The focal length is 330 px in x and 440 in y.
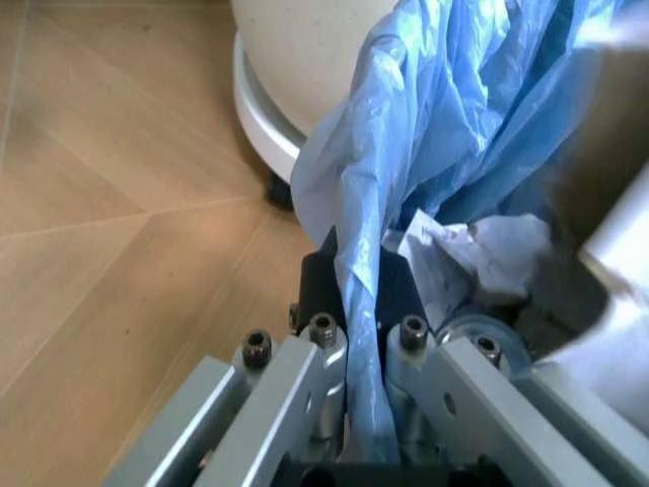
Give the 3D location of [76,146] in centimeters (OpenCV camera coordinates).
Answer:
(-37.4, -11.3, 50.0)

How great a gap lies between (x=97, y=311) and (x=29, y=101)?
30.9 cm

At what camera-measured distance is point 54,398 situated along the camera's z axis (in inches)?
14.64

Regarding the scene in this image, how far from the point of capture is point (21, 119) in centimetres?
50.1

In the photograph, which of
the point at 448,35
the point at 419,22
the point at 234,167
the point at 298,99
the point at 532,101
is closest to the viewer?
the point at 419,22

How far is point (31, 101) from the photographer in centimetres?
51.6

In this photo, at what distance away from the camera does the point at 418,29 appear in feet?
0.435

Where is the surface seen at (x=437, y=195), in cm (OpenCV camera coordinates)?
(7.0, -2.2, 19.7)

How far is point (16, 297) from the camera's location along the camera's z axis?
1.316 ft

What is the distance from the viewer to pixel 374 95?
114mm

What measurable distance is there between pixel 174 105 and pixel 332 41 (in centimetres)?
36.8

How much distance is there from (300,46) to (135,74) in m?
0.397

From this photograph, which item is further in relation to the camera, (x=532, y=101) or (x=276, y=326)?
(x=276, y=326)

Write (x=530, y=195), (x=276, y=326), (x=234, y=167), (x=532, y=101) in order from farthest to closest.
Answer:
(x=234, y=167)
(x=276, y=326)
(x=530, y=195)
(x=532, y=101)

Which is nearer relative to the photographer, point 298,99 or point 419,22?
point 419,22

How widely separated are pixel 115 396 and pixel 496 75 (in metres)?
0.446

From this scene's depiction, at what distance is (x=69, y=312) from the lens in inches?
16.03

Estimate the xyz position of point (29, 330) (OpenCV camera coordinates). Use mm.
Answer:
(-349, 77, 391)

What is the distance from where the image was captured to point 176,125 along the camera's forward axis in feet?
1.815

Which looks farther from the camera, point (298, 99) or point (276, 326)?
point (276, 326)

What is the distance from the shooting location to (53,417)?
1.200ft

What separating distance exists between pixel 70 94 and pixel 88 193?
6.33 inches

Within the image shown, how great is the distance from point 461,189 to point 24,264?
1.692 ft
